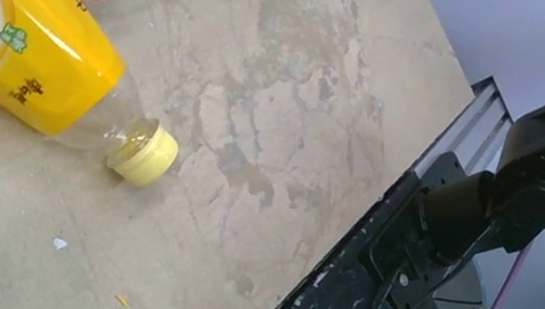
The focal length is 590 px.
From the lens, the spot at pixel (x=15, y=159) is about 10.5 inches away.
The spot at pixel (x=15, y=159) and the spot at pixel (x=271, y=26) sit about 8.8 inches from each other.
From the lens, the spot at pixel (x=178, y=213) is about 12.5 inches away.
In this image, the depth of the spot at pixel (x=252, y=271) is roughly 13.4 inches.
